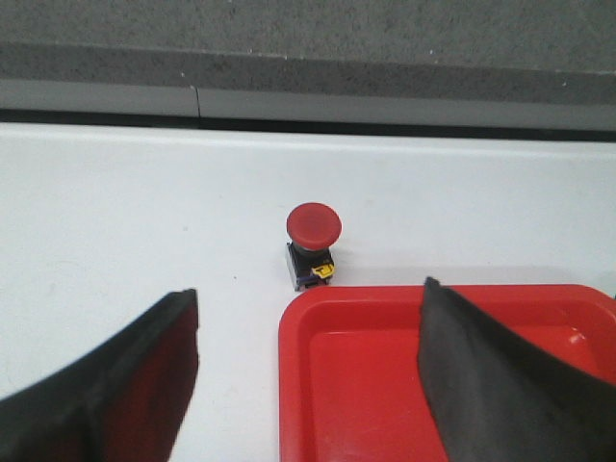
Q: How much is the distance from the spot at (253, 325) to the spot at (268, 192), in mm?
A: 129 mm
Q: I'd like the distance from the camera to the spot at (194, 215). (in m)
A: 0.414 m
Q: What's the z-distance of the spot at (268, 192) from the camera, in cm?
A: 43.6 cm
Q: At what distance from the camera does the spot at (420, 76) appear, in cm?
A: 42.0 cm
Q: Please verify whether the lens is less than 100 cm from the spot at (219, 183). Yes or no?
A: yes
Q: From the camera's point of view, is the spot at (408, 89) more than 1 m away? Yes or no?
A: no
